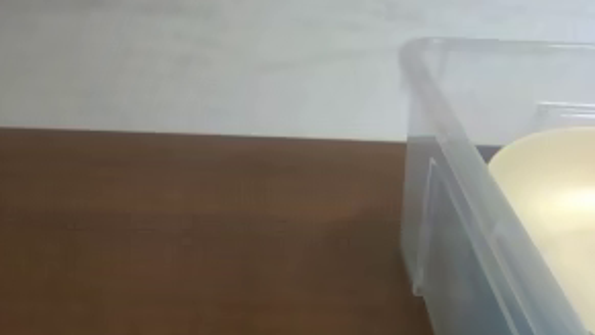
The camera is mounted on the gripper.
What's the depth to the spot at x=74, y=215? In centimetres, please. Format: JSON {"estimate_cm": 47.1}
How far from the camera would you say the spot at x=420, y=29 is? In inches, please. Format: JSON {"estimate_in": 23.2}
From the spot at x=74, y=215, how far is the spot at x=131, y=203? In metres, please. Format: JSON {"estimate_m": 0.044}
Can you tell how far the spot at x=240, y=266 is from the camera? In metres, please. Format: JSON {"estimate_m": 0.429}
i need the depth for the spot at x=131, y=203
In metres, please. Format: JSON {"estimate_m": 0.493}
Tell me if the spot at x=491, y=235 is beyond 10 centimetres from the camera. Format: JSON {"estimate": true}
